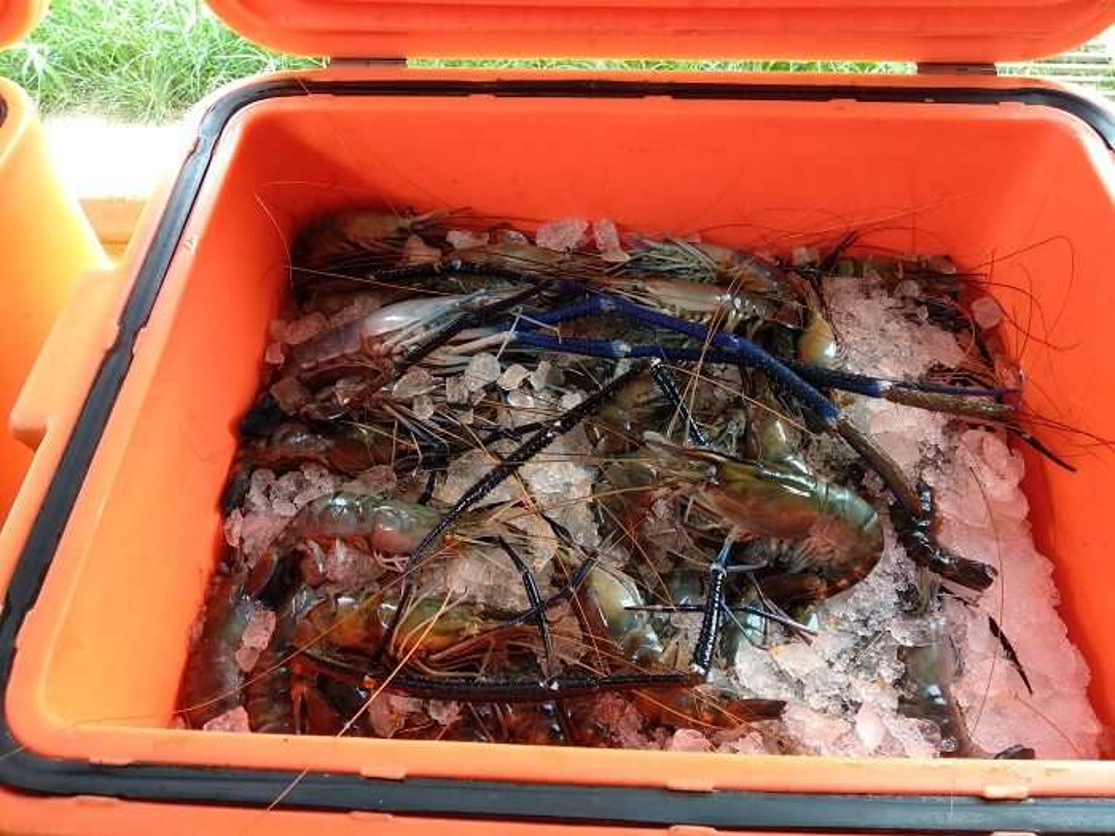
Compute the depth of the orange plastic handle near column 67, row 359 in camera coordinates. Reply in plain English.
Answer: The orange plastic handle near column 67, row 359 has a depth from the camera of 795 millimetres.
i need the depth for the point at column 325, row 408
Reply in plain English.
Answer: The camera sees the point at column 325, row 408 at a depth of 919 millimetres.
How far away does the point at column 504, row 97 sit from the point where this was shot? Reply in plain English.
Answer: The camera's distance to the point at column 504, row 97 comes out to 909 millimetres.
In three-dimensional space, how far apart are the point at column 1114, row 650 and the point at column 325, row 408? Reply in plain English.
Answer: distance from the point at column 1114, row 650 to the point at column 325, row 408 is roughly 510 millimetres
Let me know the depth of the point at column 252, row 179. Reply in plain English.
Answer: The point at column 252, row 179 appears at a camera distance of 914 millimetres.
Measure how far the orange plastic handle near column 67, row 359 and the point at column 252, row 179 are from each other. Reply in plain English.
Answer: In the real scene, the orange plastic handle near column 67, row 359 and the point at column 252, row 179 are separated by 188 millimetres, point to point.
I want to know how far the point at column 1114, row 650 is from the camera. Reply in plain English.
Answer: From the viewpoint of this photo, the point at column 1114, row 650 is 830 millimetres away.
